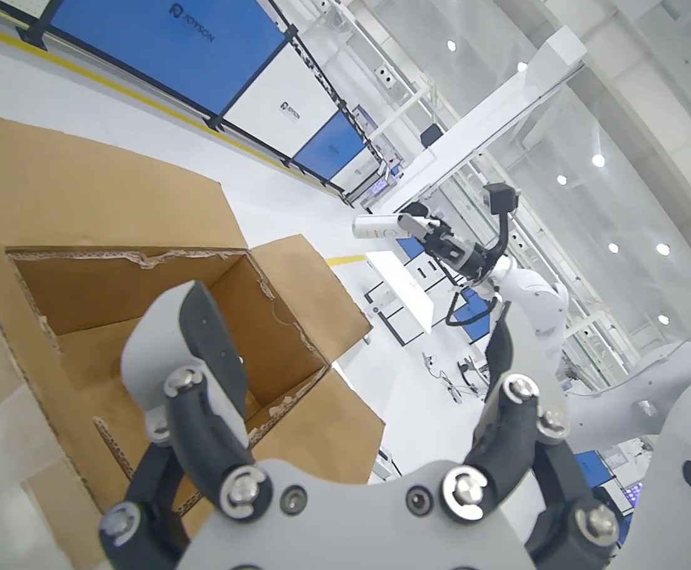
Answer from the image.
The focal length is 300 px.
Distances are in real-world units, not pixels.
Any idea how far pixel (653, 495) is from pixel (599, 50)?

I get 569.8 cm.

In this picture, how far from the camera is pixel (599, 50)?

That's 362.8 cm.

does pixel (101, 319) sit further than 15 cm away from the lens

yes

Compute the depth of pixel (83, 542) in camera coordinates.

Roughly 21.4 cm.

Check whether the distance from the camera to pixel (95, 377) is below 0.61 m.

yes

